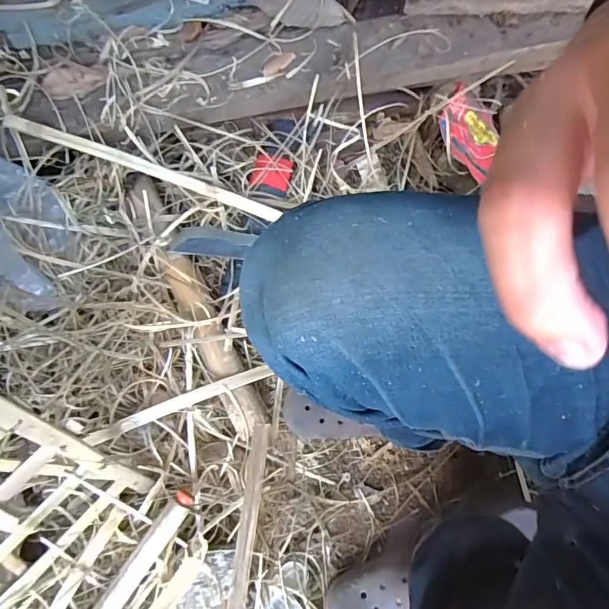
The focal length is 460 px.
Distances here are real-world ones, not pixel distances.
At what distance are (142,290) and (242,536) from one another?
0.347 m

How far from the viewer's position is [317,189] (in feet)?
2.533

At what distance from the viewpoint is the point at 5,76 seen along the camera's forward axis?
0.696m

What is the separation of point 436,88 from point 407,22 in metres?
0.118

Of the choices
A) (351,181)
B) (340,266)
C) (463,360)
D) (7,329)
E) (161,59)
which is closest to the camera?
(340,266)

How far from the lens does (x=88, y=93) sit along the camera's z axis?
0.693 meters

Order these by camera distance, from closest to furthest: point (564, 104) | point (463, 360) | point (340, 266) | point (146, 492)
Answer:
point (564, 104), point (340, 266), point (463, 360), point (146, 492)

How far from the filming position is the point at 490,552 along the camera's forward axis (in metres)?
0.460

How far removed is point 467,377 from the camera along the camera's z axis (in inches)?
10.61

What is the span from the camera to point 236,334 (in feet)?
2.095

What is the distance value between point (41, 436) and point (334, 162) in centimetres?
59.0

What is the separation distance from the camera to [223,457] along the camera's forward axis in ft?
1.935

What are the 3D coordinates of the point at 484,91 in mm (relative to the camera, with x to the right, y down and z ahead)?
(321, -379, 824)

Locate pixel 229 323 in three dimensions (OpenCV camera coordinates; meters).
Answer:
(-0.104, 0.027, 0.638)

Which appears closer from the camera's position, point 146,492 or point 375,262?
point 375,262

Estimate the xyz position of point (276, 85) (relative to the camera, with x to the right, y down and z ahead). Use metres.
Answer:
(-0.042, -0.326, 0.688)

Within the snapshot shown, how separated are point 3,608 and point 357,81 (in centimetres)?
80.3

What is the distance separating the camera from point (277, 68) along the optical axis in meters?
0.697

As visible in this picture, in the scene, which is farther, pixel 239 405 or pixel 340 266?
pixel 239 405

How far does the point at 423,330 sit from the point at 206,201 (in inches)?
20.94

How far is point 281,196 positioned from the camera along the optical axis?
2.417 feet

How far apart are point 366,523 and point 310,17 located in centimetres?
75.1

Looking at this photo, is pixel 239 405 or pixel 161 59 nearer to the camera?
pixel 239 405
